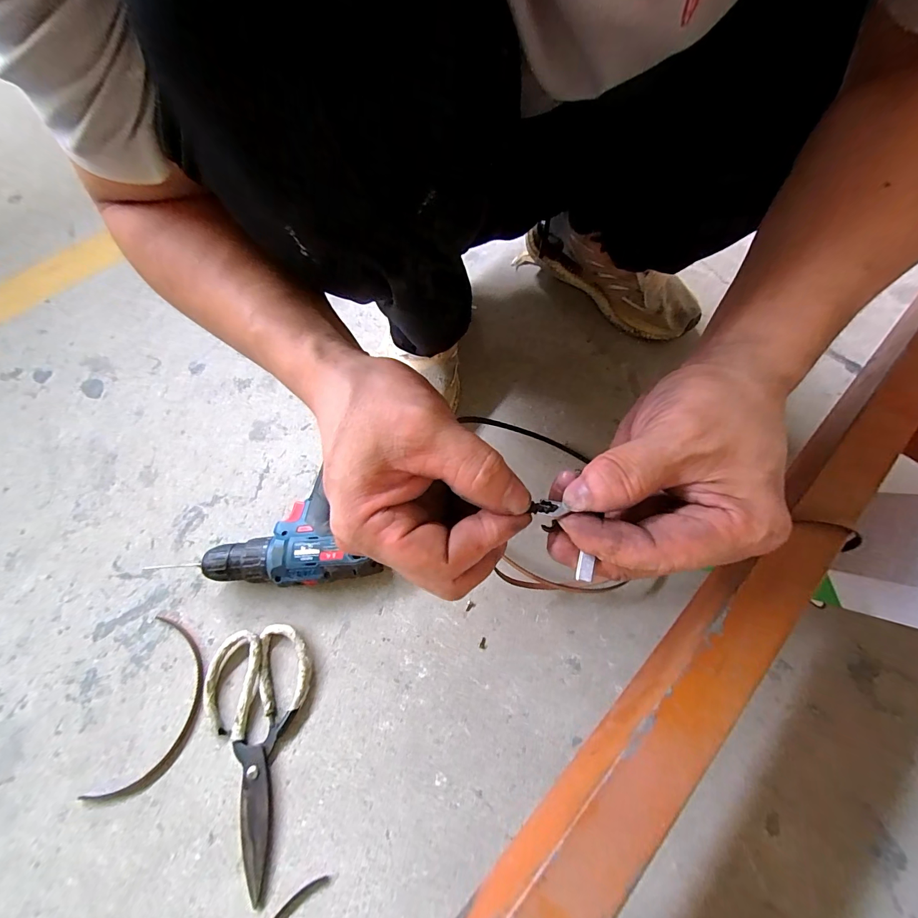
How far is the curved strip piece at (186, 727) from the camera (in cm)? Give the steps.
Endpoints: (181, 623), (102, 803)
Actual size ~ 18.8 cm
Size in the image = sqrt((181 - 102)**2 + (803 - 623)**2) = 197 px
Focal length ~ 390 px
Depth = focal length * actual size / size in the image = 390 * 18.8 / 197 = 37.2 cm
